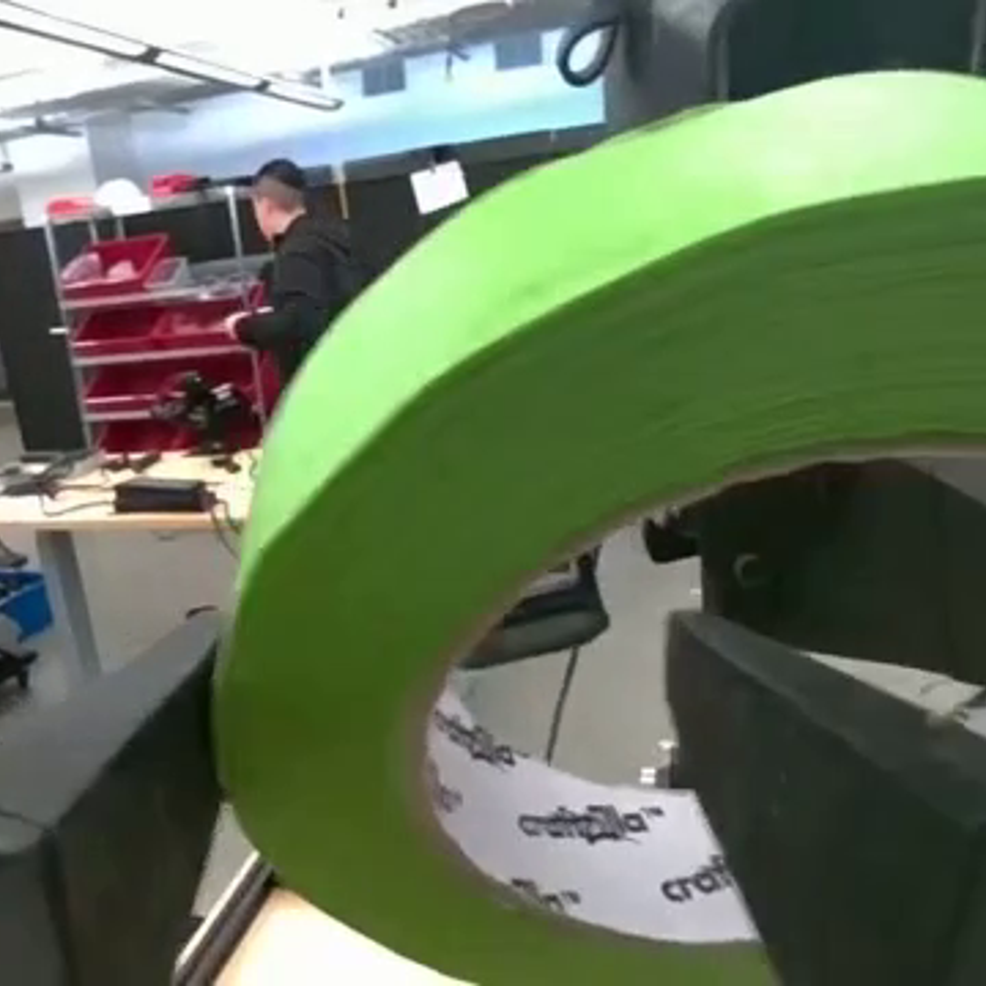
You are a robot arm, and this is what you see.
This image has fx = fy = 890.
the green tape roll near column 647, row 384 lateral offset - 0.010m right
